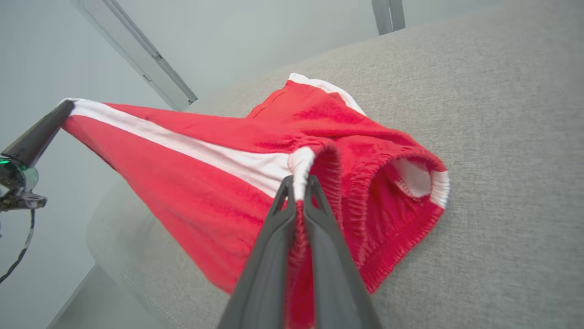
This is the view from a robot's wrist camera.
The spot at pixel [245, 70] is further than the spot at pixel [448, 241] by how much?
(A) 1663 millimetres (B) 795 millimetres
(B)

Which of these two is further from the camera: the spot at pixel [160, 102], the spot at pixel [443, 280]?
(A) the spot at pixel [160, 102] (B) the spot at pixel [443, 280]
(A)

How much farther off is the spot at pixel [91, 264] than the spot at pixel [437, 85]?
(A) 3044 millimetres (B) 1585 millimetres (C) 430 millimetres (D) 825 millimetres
(D)

